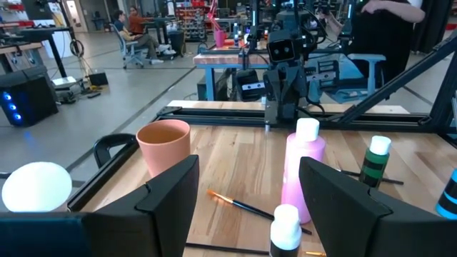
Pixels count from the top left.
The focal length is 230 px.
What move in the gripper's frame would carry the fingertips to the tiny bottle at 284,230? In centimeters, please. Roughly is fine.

Using the gripper's own axes, the move from the fingertips to the tiny bottle at 284,230 is 5 cm to the right, 13 cm down and 10 cm forward.

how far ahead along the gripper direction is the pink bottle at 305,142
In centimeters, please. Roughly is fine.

The approach-axis offset between the TCP and the pink bottle at 305,142 is 17 cm.

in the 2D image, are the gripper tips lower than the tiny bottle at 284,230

Nope.

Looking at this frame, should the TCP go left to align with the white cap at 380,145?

Nope.

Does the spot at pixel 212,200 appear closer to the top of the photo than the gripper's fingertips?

Nope.

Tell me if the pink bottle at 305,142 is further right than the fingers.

Yep.

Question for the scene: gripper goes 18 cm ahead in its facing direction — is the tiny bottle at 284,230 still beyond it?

Nope.

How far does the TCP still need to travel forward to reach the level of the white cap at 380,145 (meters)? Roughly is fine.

In the pointing direction, the distance still to close between the jaws and the white cap at 380,145 is 0.24 m.

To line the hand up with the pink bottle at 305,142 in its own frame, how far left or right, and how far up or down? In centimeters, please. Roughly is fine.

The in-plane displacement from the gripper axis to the pink bottle at 305,142 amounts to 8 cm to the right and 6 cm down.

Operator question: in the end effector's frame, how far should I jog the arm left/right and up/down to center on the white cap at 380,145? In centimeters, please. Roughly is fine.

The in-plane displacement from the gripper axis to the white cap at 380,145 amounts to 23 cm to the right and 9 cm down.

